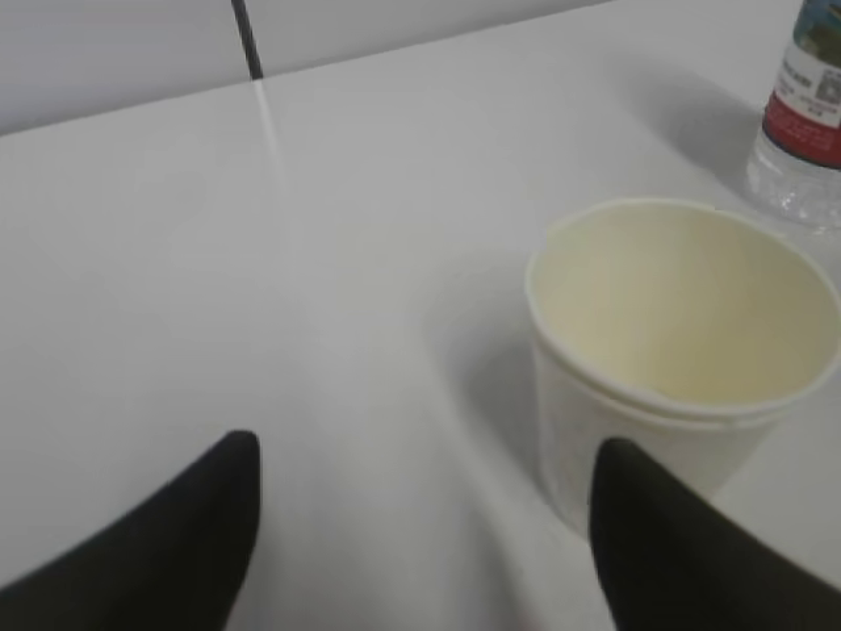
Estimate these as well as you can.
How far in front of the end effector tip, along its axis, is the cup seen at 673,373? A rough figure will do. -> Approximately 10 cm
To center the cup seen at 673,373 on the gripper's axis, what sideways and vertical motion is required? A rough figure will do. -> Right 8 cm, down 3 cm
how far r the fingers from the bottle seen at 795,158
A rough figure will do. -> Approximately 25 cm
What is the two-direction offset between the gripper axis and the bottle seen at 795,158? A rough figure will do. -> Right 16 cm, up 3 cm
